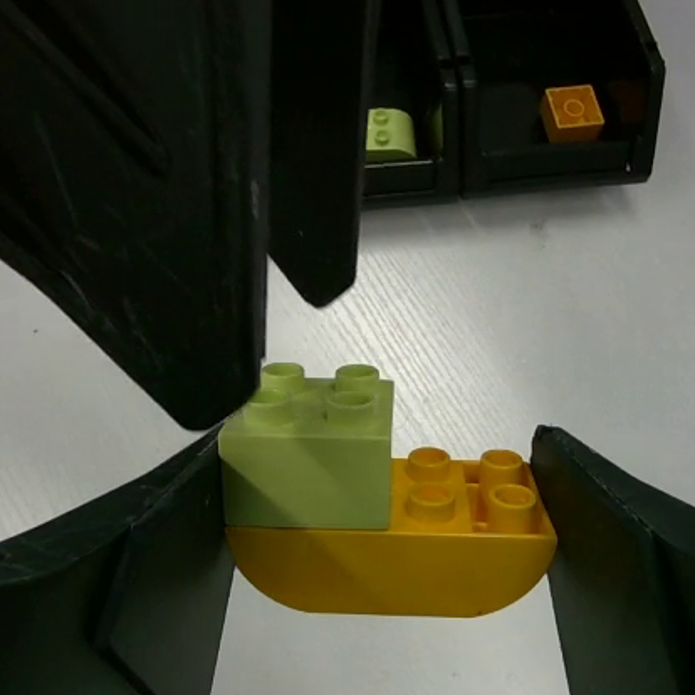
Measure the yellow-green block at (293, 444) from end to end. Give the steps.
True span ≈ 3.1 cm
Edges: (218, 443), (390, 447)
Span in pixels = √((390 - 218)² + (447 - 443)²) = 172 px
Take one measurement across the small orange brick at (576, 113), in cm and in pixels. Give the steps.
True span ≈ 3.7 cm
Edges: (543, 116), (601, 111)
Span in pixels = √((601 - 543)² + (116 - 111)²) = 58 px
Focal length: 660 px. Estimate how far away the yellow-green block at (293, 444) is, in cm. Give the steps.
Depth = focal length × true span / span in pixels = 660 × 3.1 / 172 = 11.9 cm
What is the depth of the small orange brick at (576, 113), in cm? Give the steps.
Depth = focal length × true span / span in pixels = 660 × 3.7 / 58 = 42.1 cm
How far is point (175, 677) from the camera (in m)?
0.099
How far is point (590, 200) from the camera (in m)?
0.432
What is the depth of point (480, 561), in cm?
12.6
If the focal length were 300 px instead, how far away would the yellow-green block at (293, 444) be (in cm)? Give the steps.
Depth = focal length × true span / span in pixels = 300 × 3.1 / 172 = 5.4 cm
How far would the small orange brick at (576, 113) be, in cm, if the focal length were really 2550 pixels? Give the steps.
Depth = focal length × true span / span in pixels = 2550 × 3.7 / 58 = 162.7 cm
